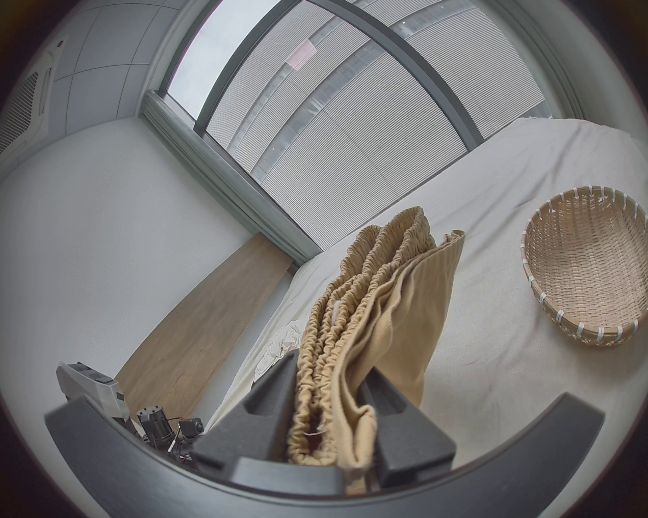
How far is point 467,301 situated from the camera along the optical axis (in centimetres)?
27.6

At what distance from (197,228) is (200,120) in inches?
39.31

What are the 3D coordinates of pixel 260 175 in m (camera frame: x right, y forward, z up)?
(-0.514, 1.306, 0.691)

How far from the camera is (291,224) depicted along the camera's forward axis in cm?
137.1

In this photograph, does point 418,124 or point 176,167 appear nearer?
point 418,124

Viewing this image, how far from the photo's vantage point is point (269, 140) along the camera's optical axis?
44.50 inches

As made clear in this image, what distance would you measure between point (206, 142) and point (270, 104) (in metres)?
0.641

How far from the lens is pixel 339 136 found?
1007mm

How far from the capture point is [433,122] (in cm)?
79.5

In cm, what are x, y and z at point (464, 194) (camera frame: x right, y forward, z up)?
(51.7, 50.6, 23.7)

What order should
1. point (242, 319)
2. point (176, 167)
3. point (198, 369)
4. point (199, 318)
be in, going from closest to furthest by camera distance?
point (198, 369), point (199, 318), point (242, 319), point (176, 167)

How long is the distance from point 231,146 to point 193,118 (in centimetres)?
58.3

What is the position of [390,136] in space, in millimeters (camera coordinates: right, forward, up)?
(425, 921, 775)

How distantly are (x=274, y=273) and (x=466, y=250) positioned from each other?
1.225 metres

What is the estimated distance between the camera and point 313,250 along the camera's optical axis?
1.439m

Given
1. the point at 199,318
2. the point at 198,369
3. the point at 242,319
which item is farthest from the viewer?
the point at 242,319

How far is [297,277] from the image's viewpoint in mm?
1336

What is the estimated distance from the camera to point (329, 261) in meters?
1.091

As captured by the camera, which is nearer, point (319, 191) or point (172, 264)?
point (172, 264)

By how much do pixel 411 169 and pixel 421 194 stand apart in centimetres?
30.4

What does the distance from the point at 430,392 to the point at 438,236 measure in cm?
43.0

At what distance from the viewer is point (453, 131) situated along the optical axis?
779mm

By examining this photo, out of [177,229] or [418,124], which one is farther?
[177,229]
